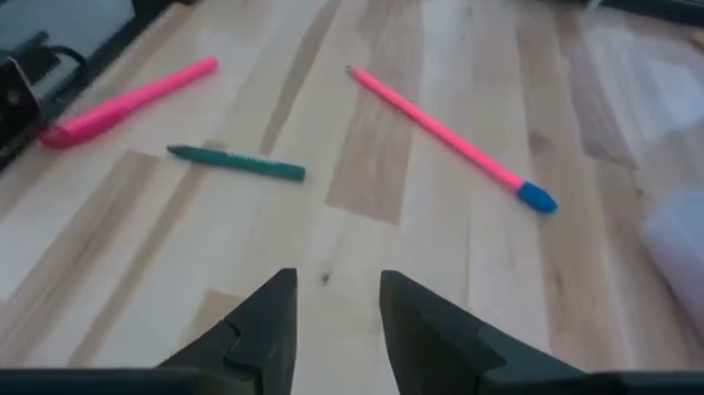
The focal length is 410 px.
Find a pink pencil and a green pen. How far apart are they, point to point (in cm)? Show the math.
Pink pencil: at (531, 193), depth: about 26.8 cm
Green pen: at (226, 159), depth: about 25.9 cm
Gap across the image: about 20.0 cm
Depth gap = 26.8 - 25.9 = 0.9 cm
Total distance = sqrt(gap across the image^2 + depth gap^2) = sqrt(20.0^2 + 0.9^2) = 20.0 cm
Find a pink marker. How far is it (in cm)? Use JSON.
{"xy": [82, 128], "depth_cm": 25.7}
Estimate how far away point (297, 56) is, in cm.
34.5
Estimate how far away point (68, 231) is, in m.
0.221
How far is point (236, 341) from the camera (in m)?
0.067
